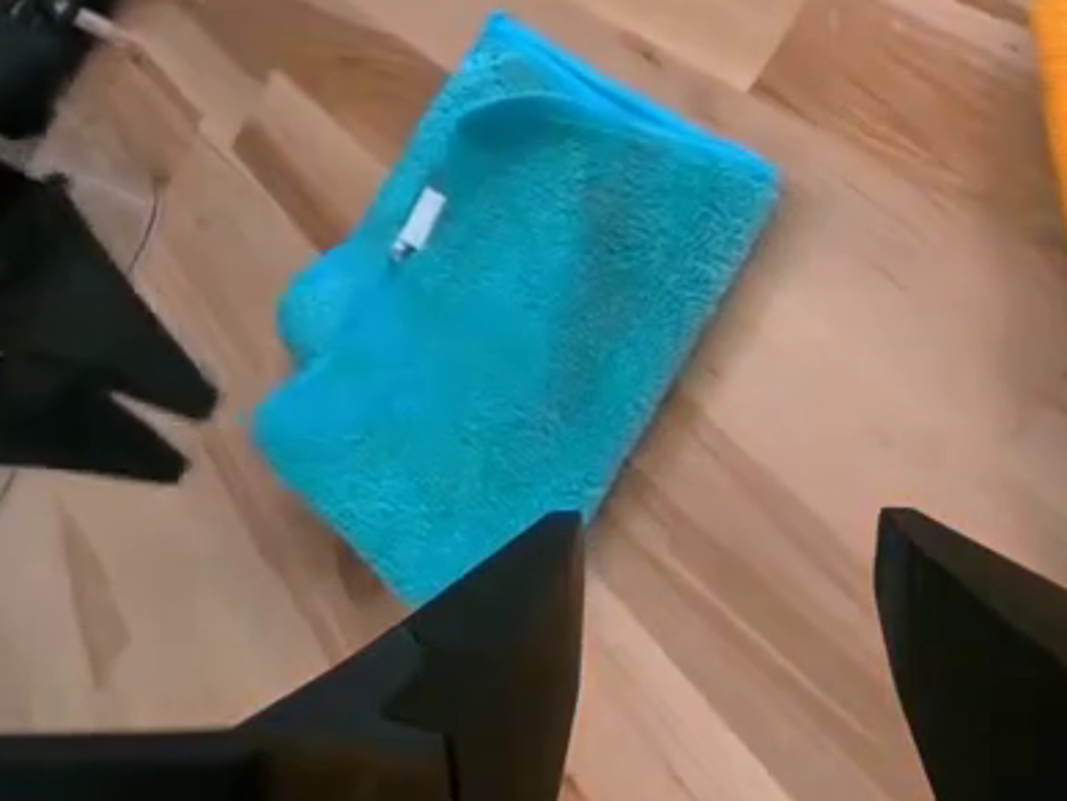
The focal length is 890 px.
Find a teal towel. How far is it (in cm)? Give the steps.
Location: (489, 347)
Endpoints: (355, 548), (625, 92)
Size in pixels = sqrt((625 - 355)**2 + (548 - 92)**2) = 530 px
Real size ~ 16.5 cm
Distance from the camera = focal length * real size / size in pixels = 890 * 16.5 / 530 = 27.7 cm
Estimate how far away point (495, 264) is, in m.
0.276
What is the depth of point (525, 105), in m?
0.271
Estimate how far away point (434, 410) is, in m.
0.280
